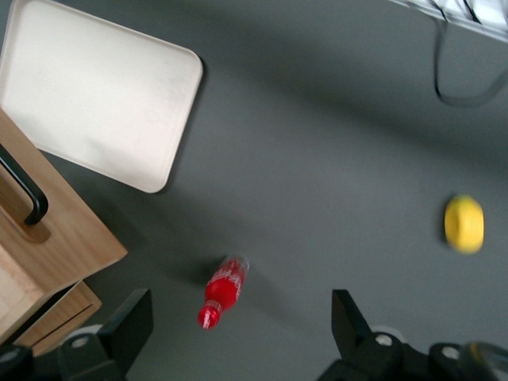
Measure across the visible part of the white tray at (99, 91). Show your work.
True span ≈ 27.3 cm
Edges: (66, 159), (114, 23)
Span in pixels = sqrt((114 - 66)^2 + (159 - 23)^2) = 144 px
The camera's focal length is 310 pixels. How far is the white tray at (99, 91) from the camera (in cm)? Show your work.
Depth = focal length * true span / span in pixels = 310 * 27.3 / 144 = 58.8 cm
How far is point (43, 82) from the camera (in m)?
0.586
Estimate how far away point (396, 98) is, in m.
0.512
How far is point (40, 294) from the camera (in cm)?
28.0
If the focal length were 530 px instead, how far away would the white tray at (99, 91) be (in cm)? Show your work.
Depth = focal length * true span / span in pixels = 530 * 27.3 / 144 = 100.5 cm
